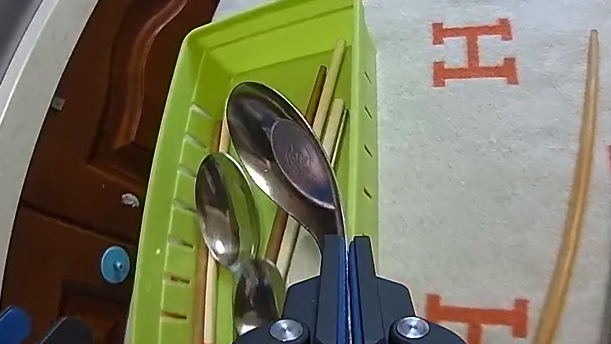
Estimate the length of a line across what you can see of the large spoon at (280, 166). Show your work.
Physical size ≈ 2.8 cm
Edges: (254, 182), (320, 145)
Size in the image = √((320 − 254)² + (182 − 145)²) = 76 px
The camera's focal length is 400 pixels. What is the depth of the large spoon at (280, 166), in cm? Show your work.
Depth = focal length × physical size ÷ size in the image = 400 × 2.8 ÷ 76 = 14.7 cm
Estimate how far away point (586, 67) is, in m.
0.180
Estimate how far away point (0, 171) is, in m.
0.224
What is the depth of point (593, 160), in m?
0.163
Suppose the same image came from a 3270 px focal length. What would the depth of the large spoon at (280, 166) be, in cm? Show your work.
Depth = focal length × physical size ÷ size in the image = 3270 × 2.8 ÷ 76 = 120.5 cm
